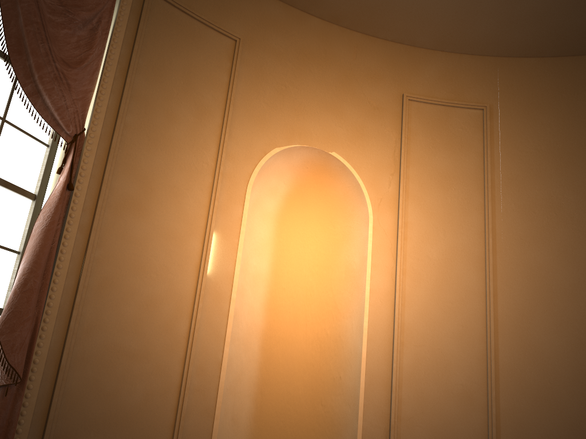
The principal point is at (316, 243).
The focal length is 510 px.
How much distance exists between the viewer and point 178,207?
10.0 feet

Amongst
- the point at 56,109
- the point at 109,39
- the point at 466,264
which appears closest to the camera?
the point at 56,109

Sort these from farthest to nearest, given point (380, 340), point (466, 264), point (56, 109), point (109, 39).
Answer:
1. point (466, 264)
2. point (380, 340)
3. point (109, 39)
4. point (56, 109)

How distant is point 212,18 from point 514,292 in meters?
2.86

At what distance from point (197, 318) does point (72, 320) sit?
2.23 feet

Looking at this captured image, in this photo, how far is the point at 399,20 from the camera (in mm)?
3952

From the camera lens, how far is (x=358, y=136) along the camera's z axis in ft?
12.6

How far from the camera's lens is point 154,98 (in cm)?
308

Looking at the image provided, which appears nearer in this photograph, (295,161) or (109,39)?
(109,39)

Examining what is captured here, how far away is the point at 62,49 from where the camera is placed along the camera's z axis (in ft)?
8.92

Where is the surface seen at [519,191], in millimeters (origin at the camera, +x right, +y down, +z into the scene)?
(1546, -390, 3868)

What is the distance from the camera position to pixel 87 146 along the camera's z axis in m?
2.73

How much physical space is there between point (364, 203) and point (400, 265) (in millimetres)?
528

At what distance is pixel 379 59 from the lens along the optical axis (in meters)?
4.10

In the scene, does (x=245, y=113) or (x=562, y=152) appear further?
(x=562, y=152)

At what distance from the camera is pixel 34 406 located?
237 cm

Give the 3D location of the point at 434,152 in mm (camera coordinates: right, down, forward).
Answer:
(916, -706, 3951)

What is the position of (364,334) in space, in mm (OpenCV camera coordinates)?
(323, 617, 3432)

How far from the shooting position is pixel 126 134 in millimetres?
2915

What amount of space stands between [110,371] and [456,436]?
2.20 metres

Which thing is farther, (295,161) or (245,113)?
(295,161)

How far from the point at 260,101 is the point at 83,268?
1.68m

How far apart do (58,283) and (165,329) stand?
0.62 m
